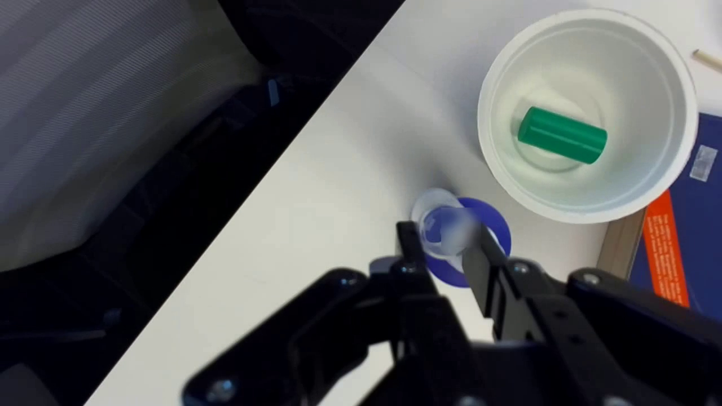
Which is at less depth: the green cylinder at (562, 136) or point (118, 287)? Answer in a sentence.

The nearer to the camera, of the green cylinder at (562, 136) and point (118, 287), is the green cylinder at (562, 136).

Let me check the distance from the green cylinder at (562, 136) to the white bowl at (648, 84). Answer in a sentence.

Taking depth into account, the green cylinder at (562, 136) and the white bowl at (648, 84) are 3.0 in apart.

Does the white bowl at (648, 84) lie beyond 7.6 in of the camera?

Yep

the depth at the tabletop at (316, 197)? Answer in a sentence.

The distance from the camera to the tabletop at (316, 197) comes out to 14.8 in.

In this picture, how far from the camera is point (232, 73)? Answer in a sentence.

The distance from the camera to point (232, 73) comes out to 21.4 in.

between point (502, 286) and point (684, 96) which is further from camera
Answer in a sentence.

Of point (502, 286) and point (684, 96), the more remote from the camera is point (684, 96).

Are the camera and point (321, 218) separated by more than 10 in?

Yep

